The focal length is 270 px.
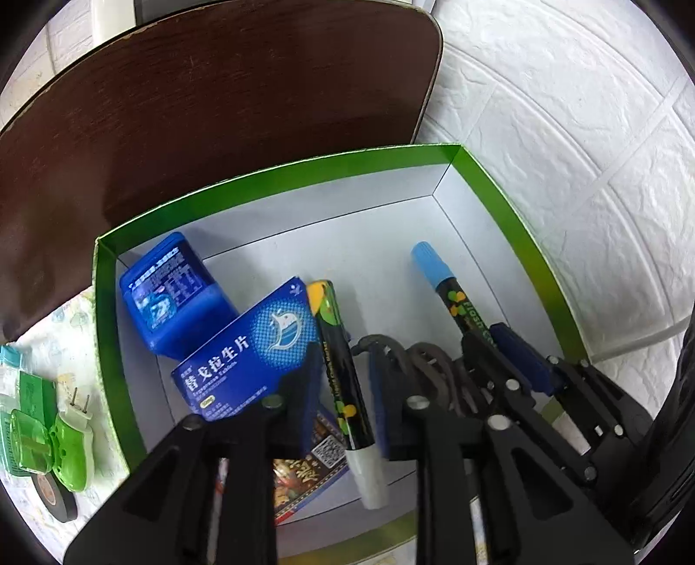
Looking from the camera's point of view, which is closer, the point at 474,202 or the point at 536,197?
the point at 536,197

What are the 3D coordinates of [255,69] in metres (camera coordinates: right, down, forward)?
(-0.047, -0.107, 0.094)

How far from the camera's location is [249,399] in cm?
13.5

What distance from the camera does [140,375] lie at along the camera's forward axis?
4.62 inches

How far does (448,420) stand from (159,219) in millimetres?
172

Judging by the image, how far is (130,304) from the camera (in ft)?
0.357

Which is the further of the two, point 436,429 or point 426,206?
point 426,206

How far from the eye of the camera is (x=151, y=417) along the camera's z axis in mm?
109

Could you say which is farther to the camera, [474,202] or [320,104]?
[474,202]

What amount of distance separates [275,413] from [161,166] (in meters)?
0.140

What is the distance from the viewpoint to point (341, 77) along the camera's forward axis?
12.0 cm

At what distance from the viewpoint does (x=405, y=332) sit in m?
0.185

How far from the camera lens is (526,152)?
0.136m

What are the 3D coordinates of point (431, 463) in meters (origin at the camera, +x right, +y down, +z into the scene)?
(0.020, 0.044, 0.053)

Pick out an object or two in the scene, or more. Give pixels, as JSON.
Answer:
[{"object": "loose green marker", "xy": [341, 370]}]

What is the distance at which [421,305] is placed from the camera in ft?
0.641

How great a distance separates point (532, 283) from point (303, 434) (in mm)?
184

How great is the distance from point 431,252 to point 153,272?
0.184 meters
